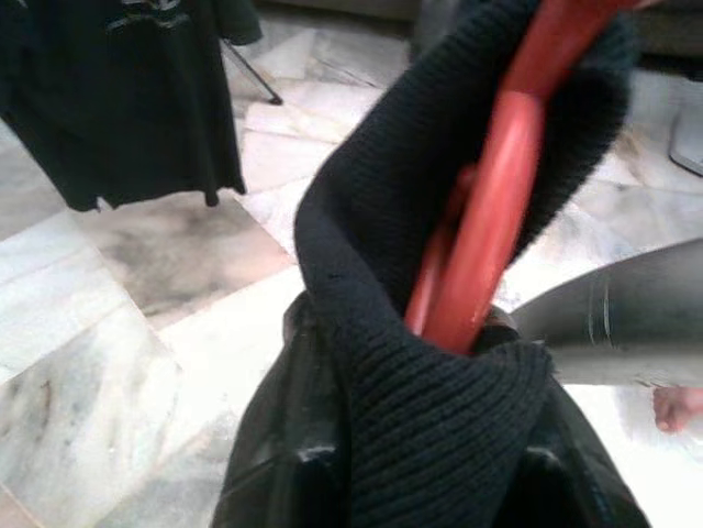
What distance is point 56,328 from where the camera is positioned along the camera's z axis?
88.0cm

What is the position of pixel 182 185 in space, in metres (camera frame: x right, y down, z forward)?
(-0.344, -0.163, 0.886)

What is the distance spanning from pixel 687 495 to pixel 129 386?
1.033 metres

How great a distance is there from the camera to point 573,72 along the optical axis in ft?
0.195

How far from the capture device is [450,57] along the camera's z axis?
0.064 metres

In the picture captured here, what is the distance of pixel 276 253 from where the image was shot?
987mm

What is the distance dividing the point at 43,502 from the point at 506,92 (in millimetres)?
945

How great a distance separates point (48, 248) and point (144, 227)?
0.667ft

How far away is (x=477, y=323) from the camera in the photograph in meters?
0.062

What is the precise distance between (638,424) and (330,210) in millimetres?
996

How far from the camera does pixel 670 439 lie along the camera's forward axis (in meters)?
0.840

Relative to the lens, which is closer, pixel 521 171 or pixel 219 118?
pixel 521 171

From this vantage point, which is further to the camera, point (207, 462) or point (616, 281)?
point (207, 462)

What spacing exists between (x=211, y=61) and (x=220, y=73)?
22mm

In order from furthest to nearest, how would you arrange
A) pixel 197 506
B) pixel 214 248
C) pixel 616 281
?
pixel 214 248 > pixel 197 506 > pixel 616 281

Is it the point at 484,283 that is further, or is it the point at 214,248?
the point at 214,248

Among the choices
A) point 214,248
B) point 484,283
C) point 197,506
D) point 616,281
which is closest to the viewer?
point 484,283

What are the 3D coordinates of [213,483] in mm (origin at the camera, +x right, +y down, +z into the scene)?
(-240, 366, 751)

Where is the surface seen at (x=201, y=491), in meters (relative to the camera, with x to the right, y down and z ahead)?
(-0.258, 0.376, 0.744)

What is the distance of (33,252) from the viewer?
96.3 cm

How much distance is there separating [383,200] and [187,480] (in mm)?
825

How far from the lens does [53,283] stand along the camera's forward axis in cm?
92.9

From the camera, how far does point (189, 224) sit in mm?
1016
